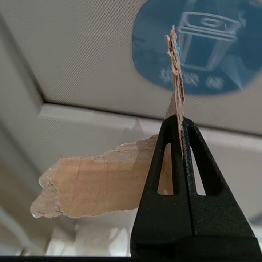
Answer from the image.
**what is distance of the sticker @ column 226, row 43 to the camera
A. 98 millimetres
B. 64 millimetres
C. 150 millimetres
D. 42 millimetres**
C.

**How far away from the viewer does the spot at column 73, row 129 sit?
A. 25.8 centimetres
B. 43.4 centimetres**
A.

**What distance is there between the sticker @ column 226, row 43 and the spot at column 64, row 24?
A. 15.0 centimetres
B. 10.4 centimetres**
B.

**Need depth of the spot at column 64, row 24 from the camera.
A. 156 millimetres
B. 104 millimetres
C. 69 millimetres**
A.

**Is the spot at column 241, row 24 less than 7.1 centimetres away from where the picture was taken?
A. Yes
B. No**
B.

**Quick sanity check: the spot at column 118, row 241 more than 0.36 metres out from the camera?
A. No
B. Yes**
B.

